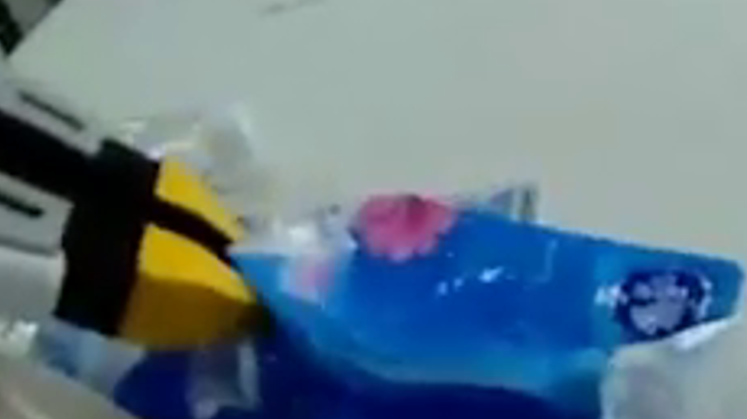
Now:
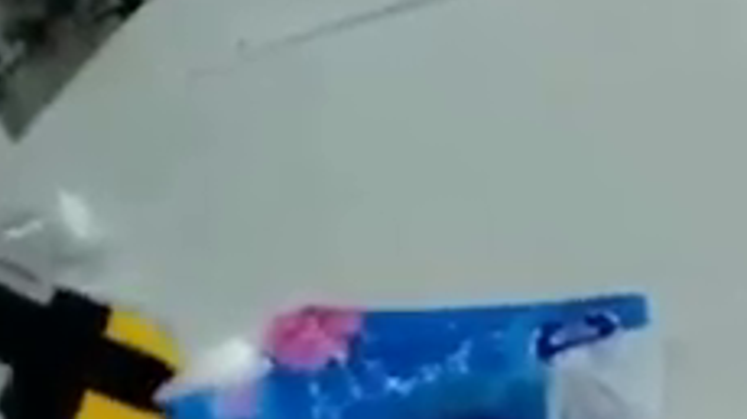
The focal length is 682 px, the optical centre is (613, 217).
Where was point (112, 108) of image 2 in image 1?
[135, 50]
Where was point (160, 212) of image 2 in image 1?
[365, 122]
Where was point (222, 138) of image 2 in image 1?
[410, 50]
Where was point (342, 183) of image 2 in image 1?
[677, 76]
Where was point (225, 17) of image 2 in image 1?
out of view
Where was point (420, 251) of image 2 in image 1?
out of view
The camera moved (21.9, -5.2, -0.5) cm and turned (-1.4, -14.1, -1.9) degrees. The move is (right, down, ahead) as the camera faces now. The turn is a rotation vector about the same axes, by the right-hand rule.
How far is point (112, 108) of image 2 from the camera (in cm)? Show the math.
Match in image 1: (135, 50)
Lens distortion: too large to triangulate
Estimated depth ≈ 51.7 cm
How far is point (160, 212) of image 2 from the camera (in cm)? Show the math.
Match in image 1: (365, 122)
Lens distortion: too large to triangulate
Estimated depth ≈ 32.4 cm
